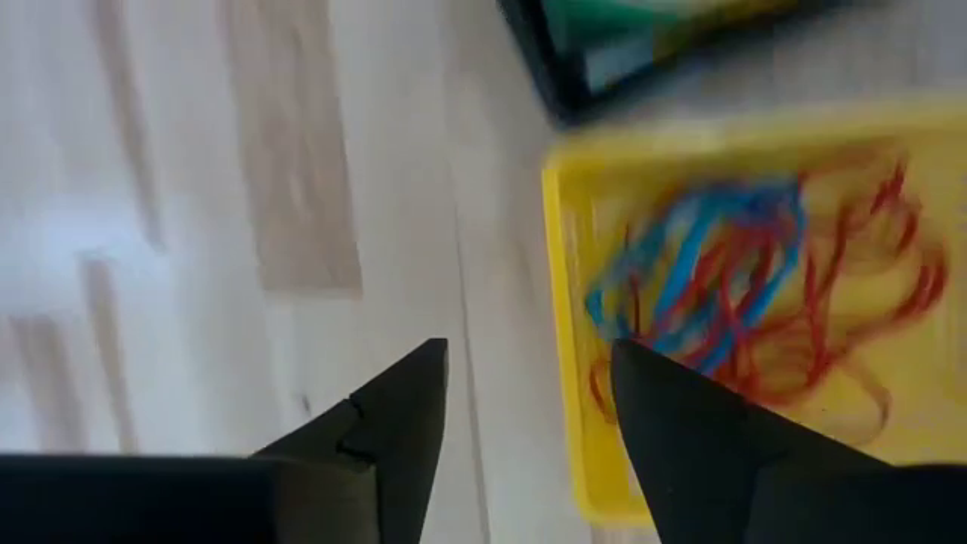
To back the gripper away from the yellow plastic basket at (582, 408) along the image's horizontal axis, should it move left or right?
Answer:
left
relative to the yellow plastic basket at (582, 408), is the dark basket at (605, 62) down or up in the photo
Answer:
up
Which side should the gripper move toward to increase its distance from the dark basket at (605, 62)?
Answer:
left
